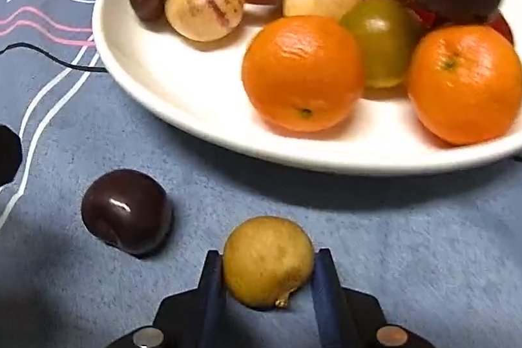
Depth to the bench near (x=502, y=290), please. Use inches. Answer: Estimated at 4.5 inches.
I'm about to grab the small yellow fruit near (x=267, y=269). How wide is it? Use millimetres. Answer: Around 26 millimetres, I'd say.
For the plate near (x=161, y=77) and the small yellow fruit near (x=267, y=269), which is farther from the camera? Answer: The plate is further away.
